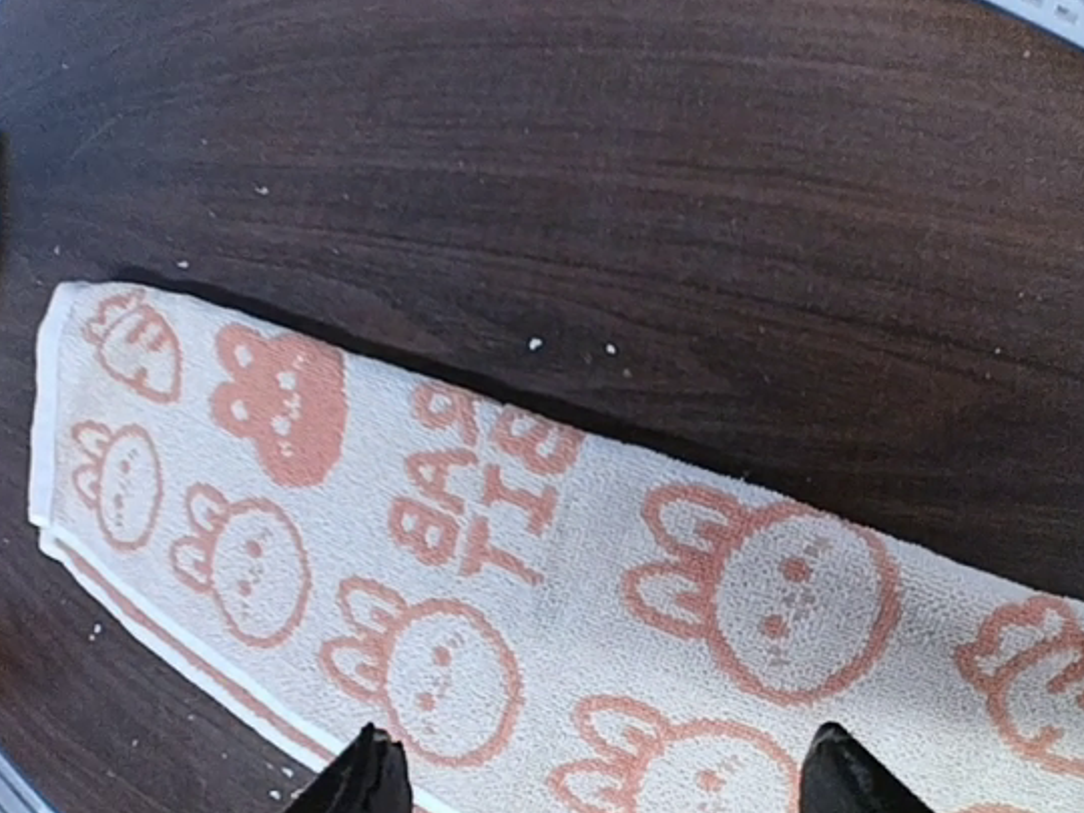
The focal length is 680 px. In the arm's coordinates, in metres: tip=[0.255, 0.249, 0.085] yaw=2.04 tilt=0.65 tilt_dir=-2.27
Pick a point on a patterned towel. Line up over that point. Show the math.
Patterned towel: at (605, 637)
Spot straight below the gripper: (683, 670)
Error right in the image ≈ -0.020 m
Error up in the image ≈ 0.008 m
Image right, in the arm's axes = (cos(yaw), sin(yaw)) = (cos(2.04), sin(2.04)) = (-0.452, 0.892)
Image up, in the arm's axes = (-sin(yaw), cos(yaw)) = (-0.892, -0.452)
Move = error right × image right + error up × image up = -0.020 × (-0.452, 0.892) + 0.008 × (-0.892, -0.452) = (0.002, -0.021) m
Target = tip + move = (0.255, 0.249) + (0.002, -0.021) = (0.257, 0.228) m
Distance to move = √(0.002² + (-0.021)²) = 0.021 m
Lined up to begin with (within 0.02 m)? 0.021 ≥ 0.02, so no
